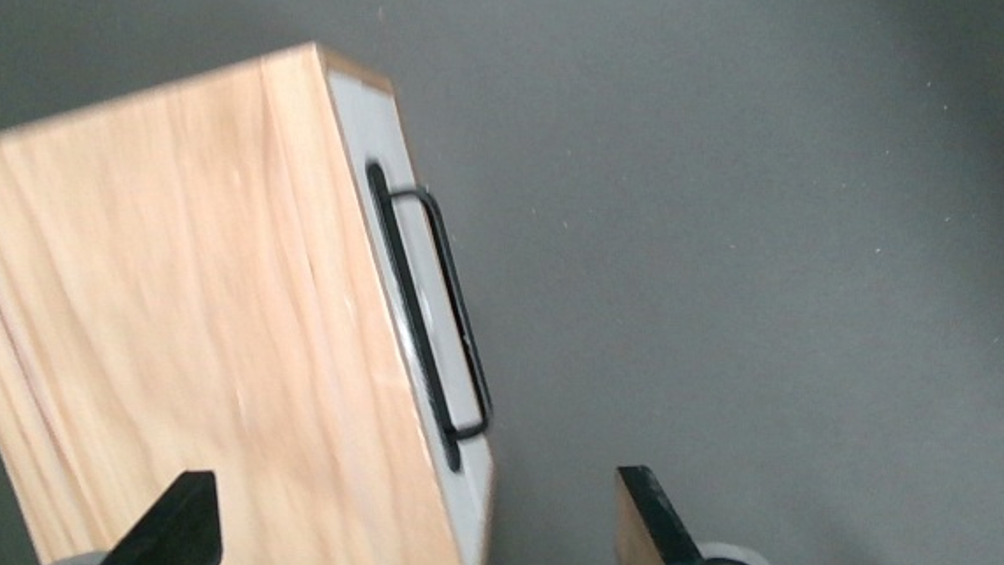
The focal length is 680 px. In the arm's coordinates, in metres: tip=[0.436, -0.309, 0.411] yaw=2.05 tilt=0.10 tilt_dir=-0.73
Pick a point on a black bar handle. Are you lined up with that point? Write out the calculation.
Black bar handle: at (383, 195)
Going straight down, the gripper lands at: (495, 268)
Error right in the picture: about -0.060 m
Error up in the picture: about 0.069 m
Picture right, in the arm's axes = (cos(yaw), sin(yaw)) = (cos(2.05), sin(2.05)) = (-0.461, 0.887)
Picture up, in the arm's axes = (-sin(yaw), cos(yaw)) = (-0.887, -0.461)
Move = error right * picture right + error up * picture up = -0.060 * (-0.461, 0.887) + 0.069 * (-0.887, -0.461) = (-0.034, -0.085) m
Target = tip + move = (0.436, -0.309) + (-0.034, -0.085) = (0.402, -0.394) m
Distance to move = sqrt((-0.034)^2 + (-0.085)^2) = 0.092 m
Lined up (within 0.02 m)? 0.092 >= 0.02, so no
